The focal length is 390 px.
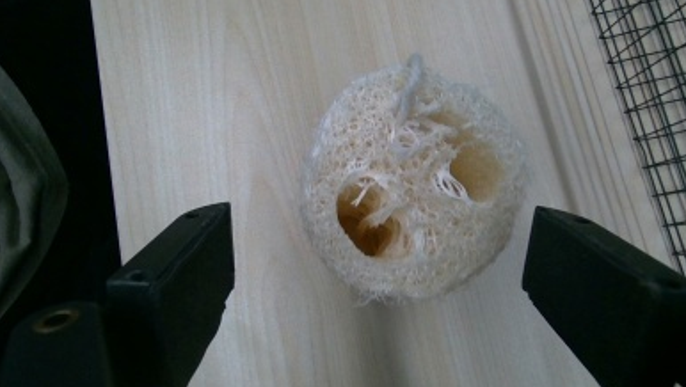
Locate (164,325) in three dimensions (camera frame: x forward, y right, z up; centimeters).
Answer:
(6.4, -3.0, -2.2)

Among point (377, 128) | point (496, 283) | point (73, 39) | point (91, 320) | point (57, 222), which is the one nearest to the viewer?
point (91, 320)

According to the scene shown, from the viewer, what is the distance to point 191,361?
0.073m

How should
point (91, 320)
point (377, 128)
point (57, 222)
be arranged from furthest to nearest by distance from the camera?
point (57, 222) > point (377, 128) > point (91, 320)

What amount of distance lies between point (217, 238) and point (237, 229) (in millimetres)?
92

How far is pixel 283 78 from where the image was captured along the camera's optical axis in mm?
188

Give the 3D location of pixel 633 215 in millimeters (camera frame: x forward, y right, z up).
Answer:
(175, 132, -10)

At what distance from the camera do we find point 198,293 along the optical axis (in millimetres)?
77

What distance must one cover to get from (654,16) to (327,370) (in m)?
0.229

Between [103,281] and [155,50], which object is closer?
[155,50]

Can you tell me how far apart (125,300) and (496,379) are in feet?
0.520

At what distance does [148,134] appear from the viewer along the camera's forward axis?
0.602ft

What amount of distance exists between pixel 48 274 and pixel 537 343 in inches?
12.38

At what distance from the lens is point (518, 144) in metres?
0.100

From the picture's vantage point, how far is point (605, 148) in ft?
0.591

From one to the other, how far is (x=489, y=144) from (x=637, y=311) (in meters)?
0.048

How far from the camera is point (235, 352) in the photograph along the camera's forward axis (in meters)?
0.168

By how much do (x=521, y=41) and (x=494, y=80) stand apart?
2.5 centimetres

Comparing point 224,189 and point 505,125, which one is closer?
point 505,125

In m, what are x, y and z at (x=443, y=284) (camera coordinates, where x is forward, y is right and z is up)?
(0.100, 0.026, -0.024)

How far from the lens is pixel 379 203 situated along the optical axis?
10.2cm

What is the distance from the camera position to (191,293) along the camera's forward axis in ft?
0.243

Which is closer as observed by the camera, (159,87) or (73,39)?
(159,87)
